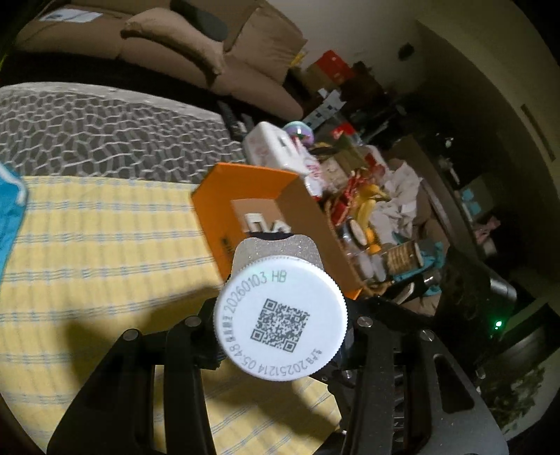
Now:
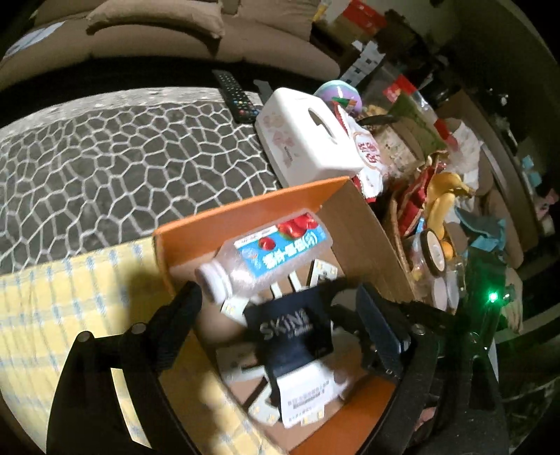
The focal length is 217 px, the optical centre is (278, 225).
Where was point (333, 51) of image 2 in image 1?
[300, 96]
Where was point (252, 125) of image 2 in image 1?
[240, 142]
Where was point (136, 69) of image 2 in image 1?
[149, 82]
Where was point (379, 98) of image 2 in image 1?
[327, 136]
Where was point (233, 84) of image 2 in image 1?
[230, 114]
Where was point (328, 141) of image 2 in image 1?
[288, 156]
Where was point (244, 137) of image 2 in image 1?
[235, 148]
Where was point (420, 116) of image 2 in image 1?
[353, 148]
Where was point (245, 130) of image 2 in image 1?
[236, 144]
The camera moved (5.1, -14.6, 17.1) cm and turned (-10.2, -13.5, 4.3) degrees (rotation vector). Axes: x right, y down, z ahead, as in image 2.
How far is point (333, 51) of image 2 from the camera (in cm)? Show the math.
Same point in image 1: (300, 96)
Lens distortion: too large to triangulate
Depth ≈ 97.5 cm
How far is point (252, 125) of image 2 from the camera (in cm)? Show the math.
Same point in image 1: (240, 142)
Lens distortion: too large to triangulate
Depth ≈ 36.5 cm
